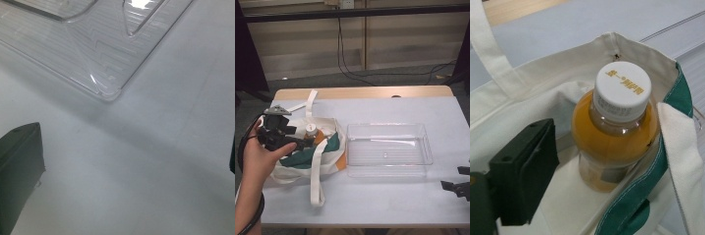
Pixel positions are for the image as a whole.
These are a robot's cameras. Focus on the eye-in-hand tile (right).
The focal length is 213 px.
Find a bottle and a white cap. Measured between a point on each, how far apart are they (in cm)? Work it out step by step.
Bottle: pixel (615, 132), depth: about 12.4 cm
White cap: pixel (623, 87), depth: about 10.8 cm
Gap across the image: about 2.4 cm
Depth gap = 12.4 - 10.8 = 1.6 cm
Total distance = sqrt(gap across the image^2 + depth gap^2) = sqrt(2.4^2 + 1.6^2) = 2.9 cm
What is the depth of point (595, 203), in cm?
23.1
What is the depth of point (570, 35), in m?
0.350
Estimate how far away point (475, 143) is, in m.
0.164
